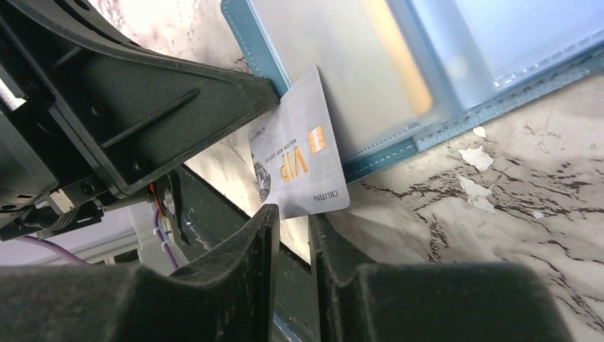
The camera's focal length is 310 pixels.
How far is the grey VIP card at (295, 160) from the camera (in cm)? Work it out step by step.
Real size ~ 5.3 cm
Opposite edges: (281, 101), (308, 213)
Size in pixels = sqrt((308 - 281)**2 + (213 - 101)**2) = 115 px
Depth = focal length * real size / size in pixels = 310 * 5.3 / 115 = 14.3 cm
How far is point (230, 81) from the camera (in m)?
0.137
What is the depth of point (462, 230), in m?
0.096
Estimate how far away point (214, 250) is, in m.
0.091
